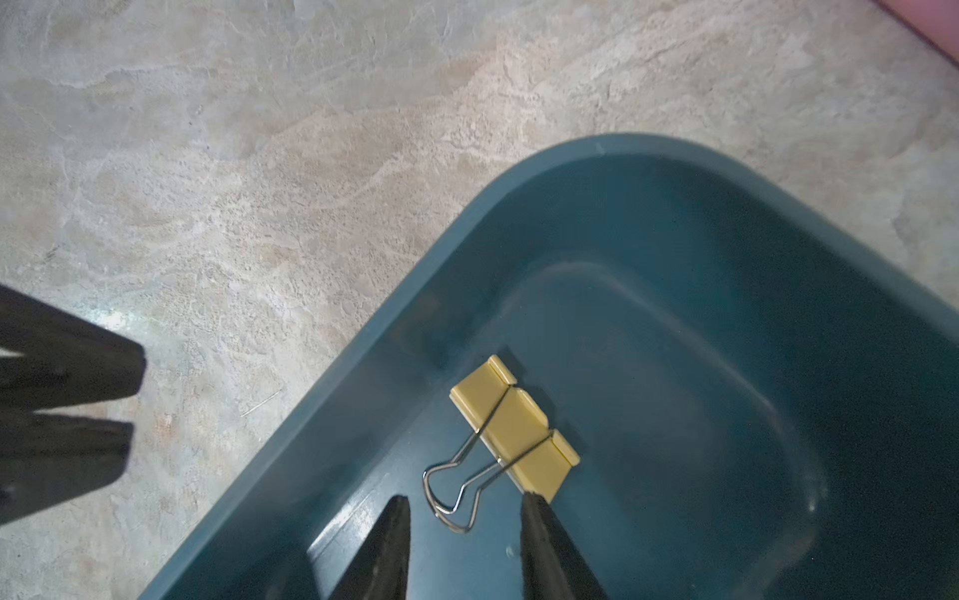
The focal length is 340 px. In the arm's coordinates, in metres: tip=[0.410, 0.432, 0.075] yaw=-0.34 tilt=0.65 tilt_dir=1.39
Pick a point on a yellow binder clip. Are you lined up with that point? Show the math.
Yellow binder clip: at (507, 421)
Spot straight below the gripper: (480, 468)
Offset right in the image: about 0.011 m
Offset up in the image: about 0.019 m
Image right, in the arm's axes = (cos(yaw), sin(yaw)) = (cos(-0.34), sin(-0.34)) = (0.943, -0.333)
Image up, in the arm's axes = (-sin(yaw), cos(yaw)) = (0.333, 0.943)
Move = offset right * image right + offset up * image up = 0.011 * (0.943, -0.333) + 0.019 * (0.333, 0.943) = (0.017, 0.014) m
Target = tip + move = (0.410, 0.432) + (0.017, 0.014) = (0.427, 0.446) m
Distance to move = sqrt(0.017^2 + 0.014^2) = 0.022 m
Lined up (within 0.02 m)? 0.022 >= 0.02, so no
